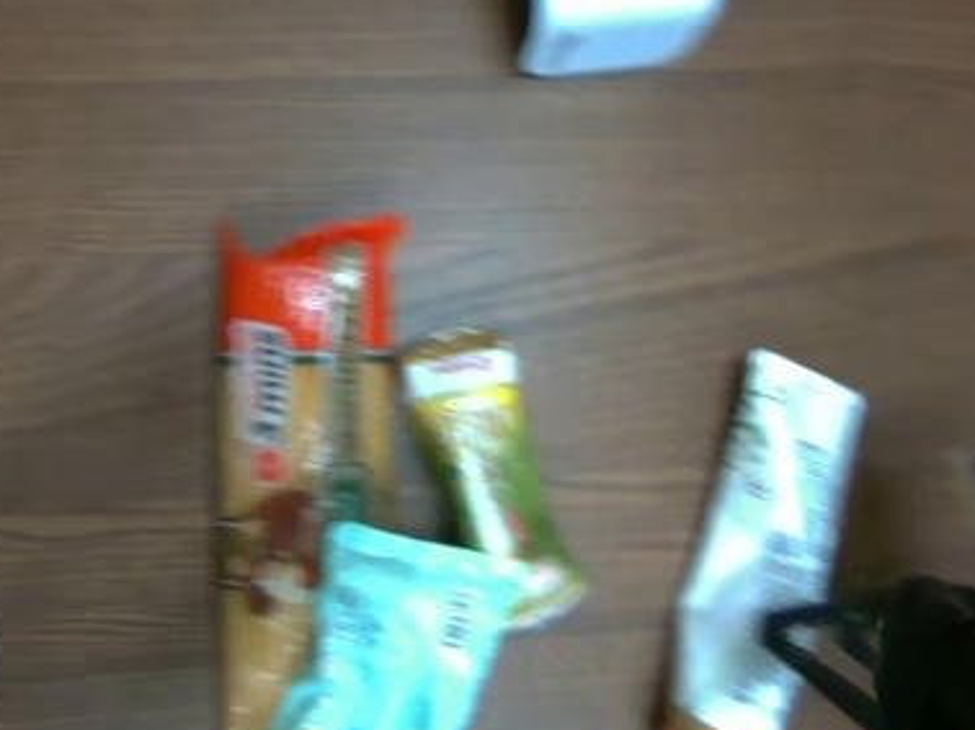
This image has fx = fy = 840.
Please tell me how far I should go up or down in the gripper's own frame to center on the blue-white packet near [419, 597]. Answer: down by 7.4 inches
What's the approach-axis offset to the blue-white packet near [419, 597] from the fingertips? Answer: roughly 7.8 inches
